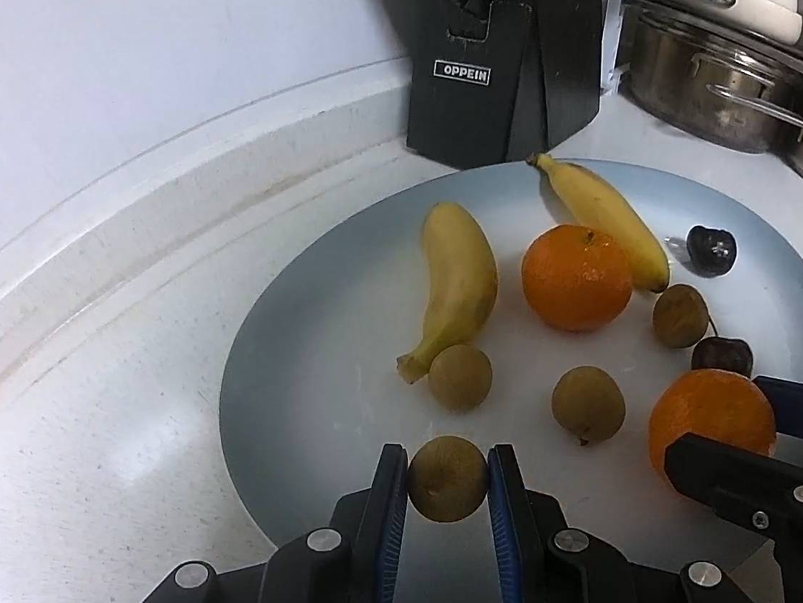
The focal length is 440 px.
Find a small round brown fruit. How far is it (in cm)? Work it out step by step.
Pixel: (457, 377)
Opposite edges: (437, 400), (484, 354)
Size in pixels = √((484 − 437)² + (400 − 354)²) = 66 px
Actual size ≈ 2.4 cm
Depth = focal length × actual size ÷ size in pixels = 440 × 2.4 ÷ 66 = 16.0 cm
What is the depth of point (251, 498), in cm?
11.8
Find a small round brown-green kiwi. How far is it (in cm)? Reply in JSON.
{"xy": [450, 468], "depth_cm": 11.2}
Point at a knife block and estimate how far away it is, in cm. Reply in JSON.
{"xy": [509, 91], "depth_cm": 23.2}
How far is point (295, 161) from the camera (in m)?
0.268
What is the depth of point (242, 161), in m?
0.239
